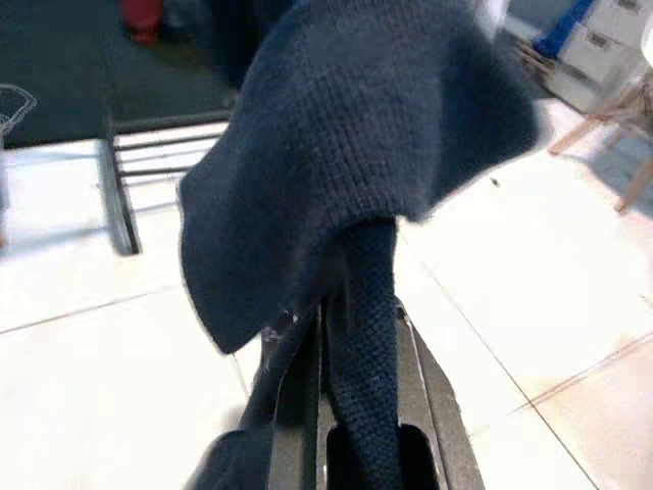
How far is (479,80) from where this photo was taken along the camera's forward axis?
7.9cm

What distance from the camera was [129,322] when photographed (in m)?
0.863

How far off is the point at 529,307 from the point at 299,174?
3.604 ft

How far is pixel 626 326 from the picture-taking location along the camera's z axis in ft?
3.404

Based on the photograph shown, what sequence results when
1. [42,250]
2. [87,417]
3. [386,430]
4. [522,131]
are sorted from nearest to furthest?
[386,430], [522,131], [87,417], [42,250]

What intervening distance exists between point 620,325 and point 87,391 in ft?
3.966

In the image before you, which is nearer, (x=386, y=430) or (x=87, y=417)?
(x=386, y=430)

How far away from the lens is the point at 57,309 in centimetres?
85.5

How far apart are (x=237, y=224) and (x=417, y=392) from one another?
0.174 feet

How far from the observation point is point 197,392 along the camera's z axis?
0.793m

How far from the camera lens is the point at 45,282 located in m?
0.894

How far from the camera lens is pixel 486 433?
2.682 ft

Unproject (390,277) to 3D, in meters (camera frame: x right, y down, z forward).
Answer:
(0.010, 0.006, 0.068)

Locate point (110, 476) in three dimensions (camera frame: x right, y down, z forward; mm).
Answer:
(-359, 384, 679)

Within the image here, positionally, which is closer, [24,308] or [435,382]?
[435,382]

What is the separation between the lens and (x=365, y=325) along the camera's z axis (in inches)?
2.62

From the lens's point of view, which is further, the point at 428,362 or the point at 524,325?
the point at 524,325

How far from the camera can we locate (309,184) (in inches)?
2.78

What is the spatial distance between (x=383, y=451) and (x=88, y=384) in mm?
870

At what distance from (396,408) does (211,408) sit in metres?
0.801

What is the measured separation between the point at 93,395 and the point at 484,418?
2.467 feet

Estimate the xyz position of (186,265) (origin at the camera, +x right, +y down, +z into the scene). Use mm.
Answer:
(-41, 7, 120)

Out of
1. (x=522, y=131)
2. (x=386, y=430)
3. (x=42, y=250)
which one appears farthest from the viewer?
(x=42, y=250)
